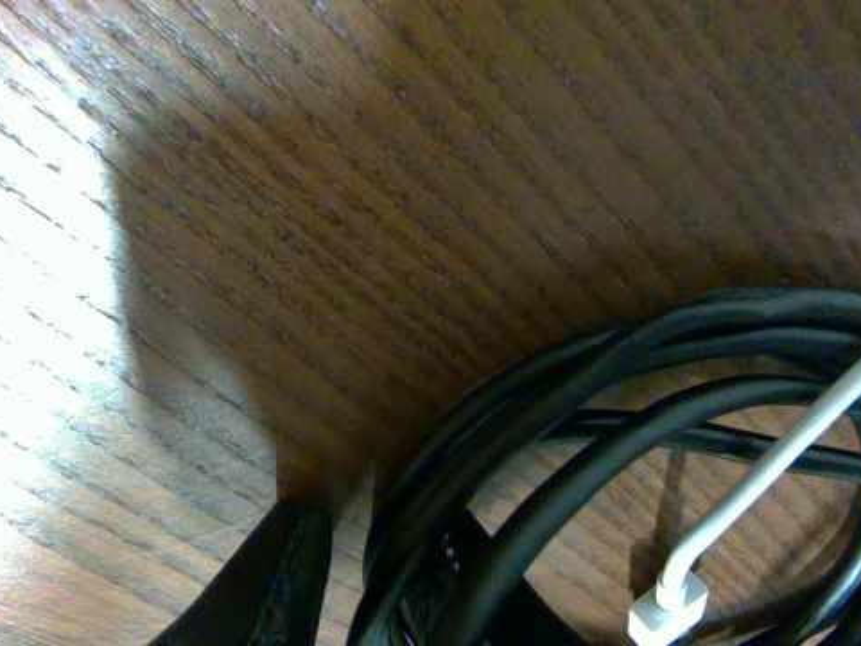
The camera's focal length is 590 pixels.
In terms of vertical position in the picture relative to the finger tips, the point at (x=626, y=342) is further up.
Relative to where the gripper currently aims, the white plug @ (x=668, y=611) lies 2 in right and 1 in down.
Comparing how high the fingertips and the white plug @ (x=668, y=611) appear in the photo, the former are higher.
